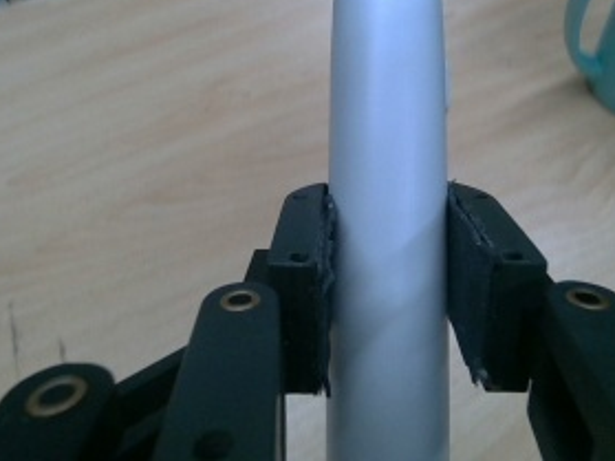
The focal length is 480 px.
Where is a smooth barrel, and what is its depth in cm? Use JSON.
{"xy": [389, 173], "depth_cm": 9.3}
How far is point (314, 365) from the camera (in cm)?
7.8
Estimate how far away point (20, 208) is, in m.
0.277
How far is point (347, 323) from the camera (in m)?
0.092
